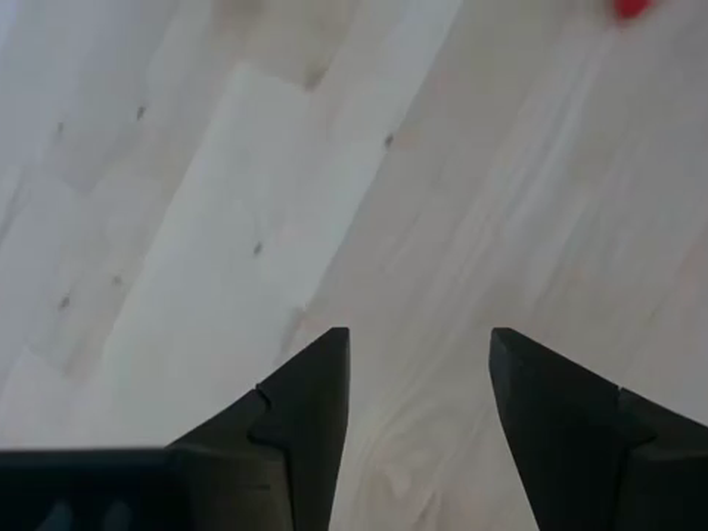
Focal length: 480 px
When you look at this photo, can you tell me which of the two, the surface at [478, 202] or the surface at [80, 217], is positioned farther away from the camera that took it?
surface at [80, 217]
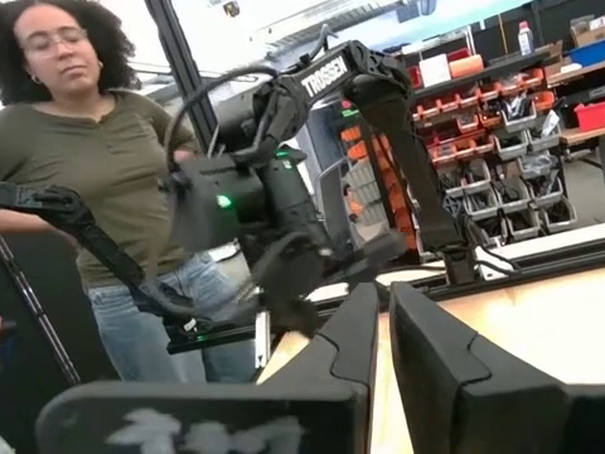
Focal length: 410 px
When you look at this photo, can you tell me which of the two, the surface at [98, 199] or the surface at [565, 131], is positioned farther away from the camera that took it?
surface at [565, 131]
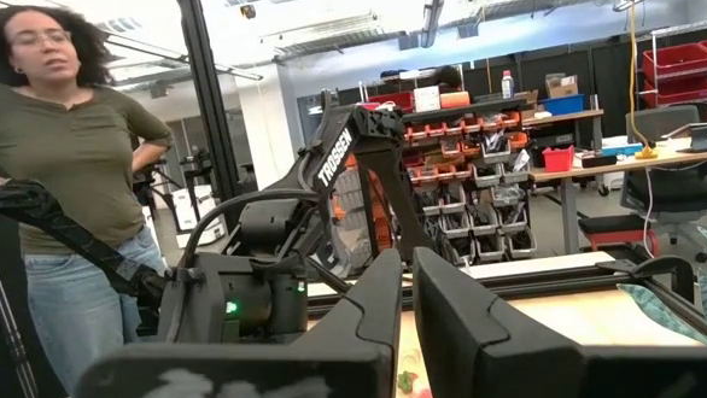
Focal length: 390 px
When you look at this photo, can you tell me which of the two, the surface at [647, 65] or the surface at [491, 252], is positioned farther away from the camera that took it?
surface at [647, 65]
